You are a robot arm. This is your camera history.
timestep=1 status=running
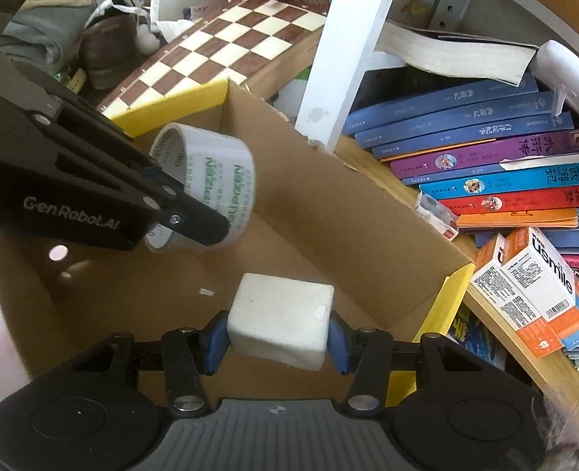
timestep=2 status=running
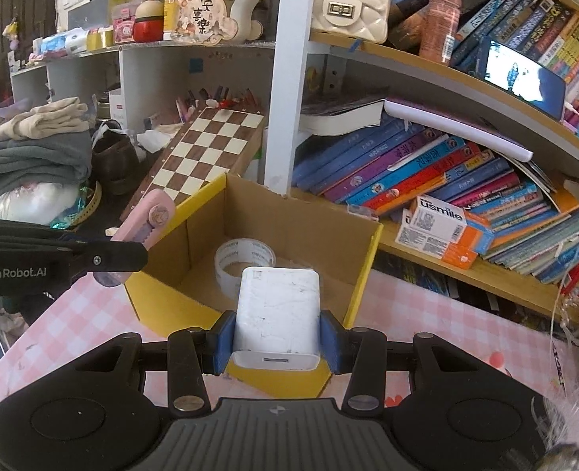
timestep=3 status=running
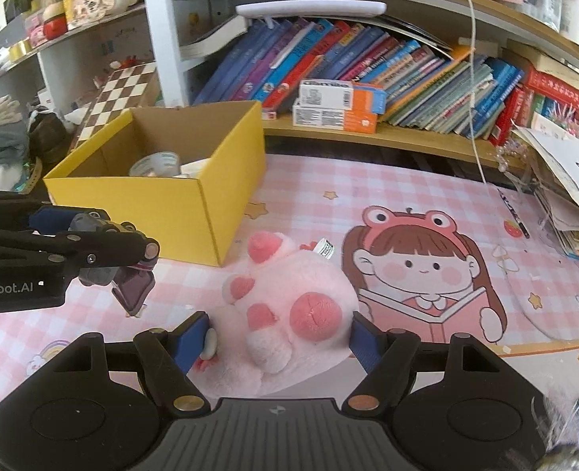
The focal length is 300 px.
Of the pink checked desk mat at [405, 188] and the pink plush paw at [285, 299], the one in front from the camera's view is the pink plush paw.
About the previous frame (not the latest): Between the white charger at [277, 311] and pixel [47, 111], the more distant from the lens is pixel [47, 111].
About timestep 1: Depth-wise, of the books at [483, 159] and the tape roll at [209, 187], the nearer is the tape roll.
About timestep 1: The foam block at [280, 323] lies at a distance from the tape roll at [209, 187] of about 7.8 cm.
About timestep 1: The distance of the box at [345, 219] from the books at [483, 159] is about 16.7 cm.
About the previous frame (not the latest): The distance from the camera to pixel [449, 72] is 29.1 cm.
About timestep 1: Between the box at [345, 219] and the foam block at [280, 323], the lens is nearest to the foam block.
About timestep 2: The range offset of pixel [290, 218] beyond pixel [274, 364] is 28.8 cm.
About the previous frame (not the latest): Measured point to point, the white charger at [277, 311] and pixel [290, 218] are 28.9 cm apart.
